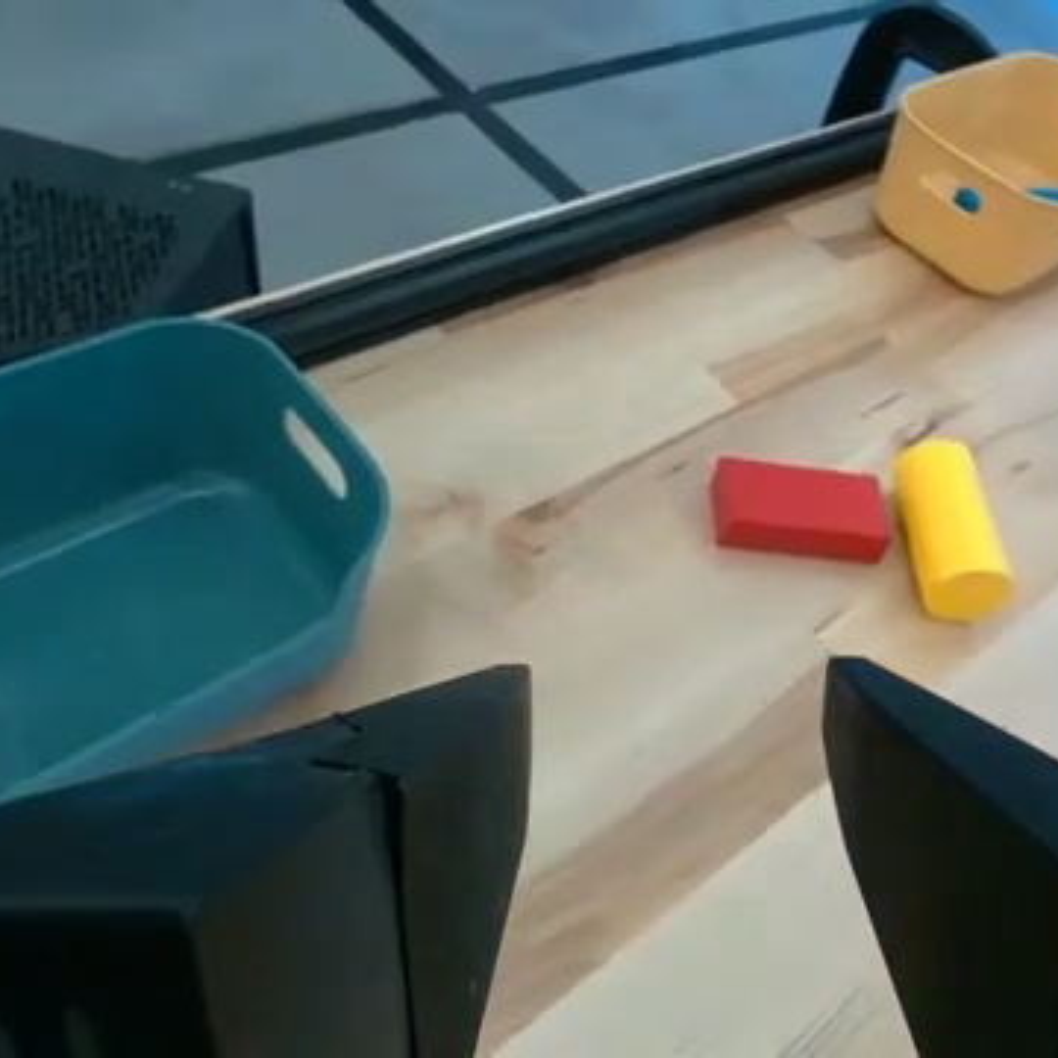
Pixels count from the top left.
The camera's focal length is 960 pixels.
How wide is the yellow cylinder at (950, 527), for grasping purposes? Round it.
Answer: about 0.03 m
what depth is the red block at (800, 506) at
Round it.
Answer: about 0.33 m
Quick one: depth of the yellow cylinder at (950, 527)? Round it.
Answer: about 0.33 m
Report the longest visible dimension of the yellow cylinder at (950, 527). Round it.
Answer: about 0.07 m
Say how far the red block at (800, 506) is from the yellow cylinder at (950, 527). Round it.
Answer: about 0.05 m
